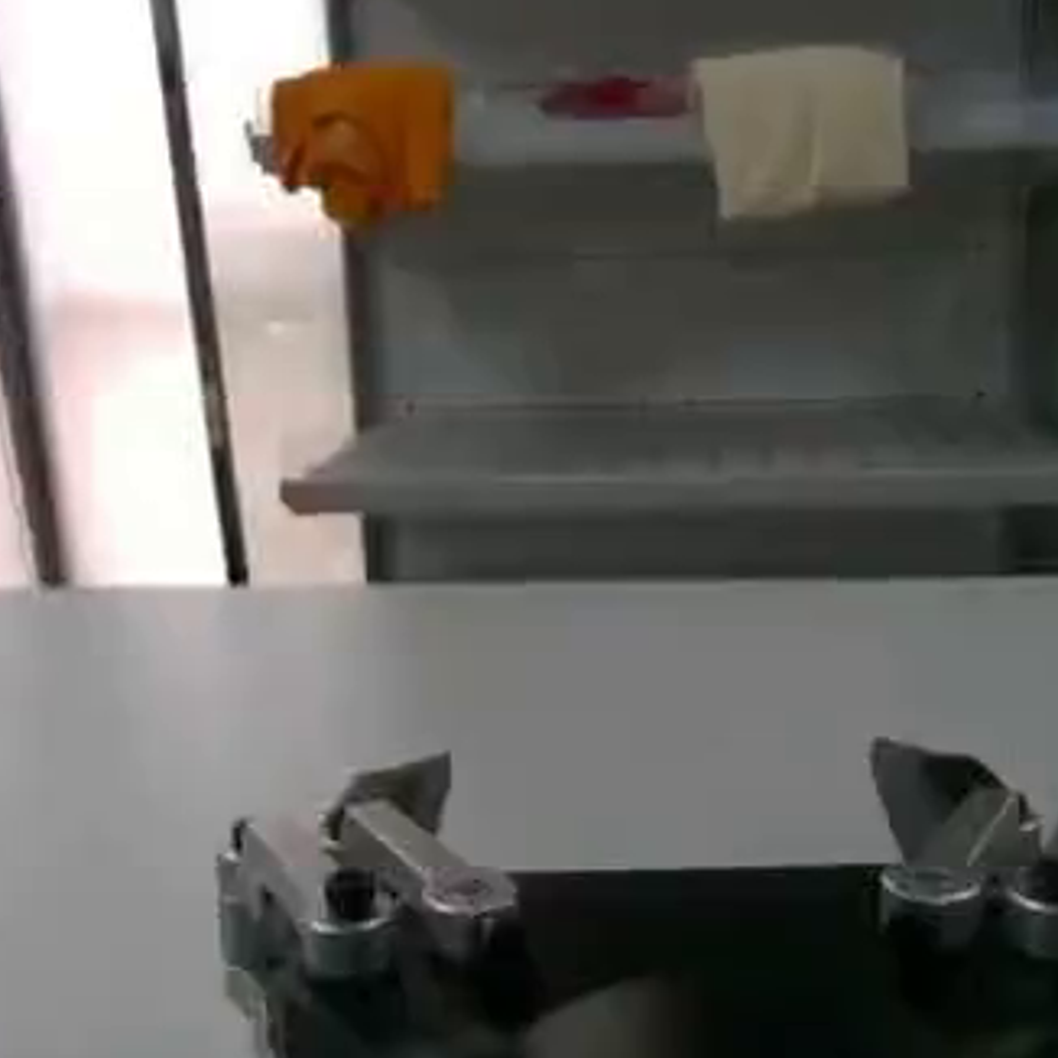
Width-wise, the cloth at x=799, y=105 comes in at 7 inches.
